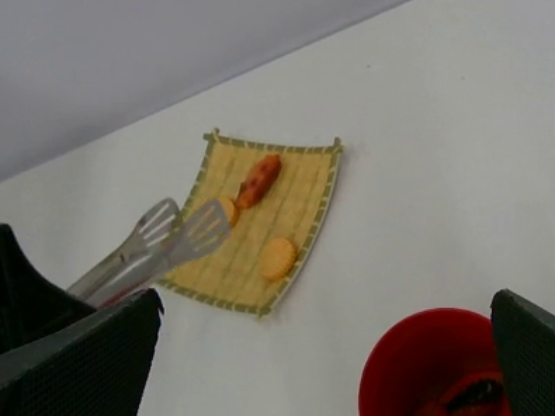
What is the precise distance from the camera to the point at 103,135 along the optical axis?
0.96 metres

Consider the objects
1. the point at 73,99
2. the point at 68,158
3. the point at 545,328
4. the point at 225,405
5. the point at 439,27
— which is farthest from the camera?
the point at 68,158

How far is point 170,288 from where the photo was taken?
2.156 ft

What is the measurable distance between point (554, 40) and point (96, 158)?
684 mm

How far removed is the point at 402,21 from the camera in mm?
700

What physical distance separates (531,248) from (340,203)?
0.695 feet

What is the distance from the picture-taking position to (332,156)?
62.2cm

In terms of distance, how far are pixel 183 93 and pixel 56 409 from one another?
0.82 m

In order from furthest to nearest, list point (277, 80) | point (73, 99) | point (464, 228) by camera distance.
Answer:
point (73, 99) → point (277, 80) → point (464, 228)

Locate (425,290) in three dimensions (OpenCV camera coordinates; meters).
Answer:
(0.138, 0.077, 0.502)

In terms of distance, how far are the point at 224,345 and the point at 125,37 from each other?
0.46 m

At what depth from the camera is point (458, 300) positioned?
48.0cm

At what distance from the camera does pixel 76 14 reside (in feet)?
2.51

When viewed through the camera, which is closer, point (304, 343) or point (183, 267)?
point (304, 343)

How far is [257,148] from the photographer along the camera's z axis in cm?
70.6

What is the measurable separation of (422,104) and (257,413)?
14.73 inches

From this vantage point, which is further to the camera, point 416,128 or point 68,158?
point 68,158

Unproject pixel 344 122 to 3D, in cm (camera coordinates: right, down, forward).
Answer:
(8.2, -10.2, 66.3)

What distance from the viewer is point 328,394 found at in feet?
1.65

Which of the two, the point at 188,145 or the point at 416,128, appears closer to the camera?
the point at 416,128

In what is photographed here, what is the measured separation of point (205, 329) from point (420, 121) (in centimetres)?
33.2

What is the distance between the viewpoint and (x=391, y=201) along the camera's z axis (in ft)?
1.87

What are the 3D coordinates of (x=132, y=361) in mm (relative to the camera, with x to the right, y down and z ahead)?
(-34, 36, 133)
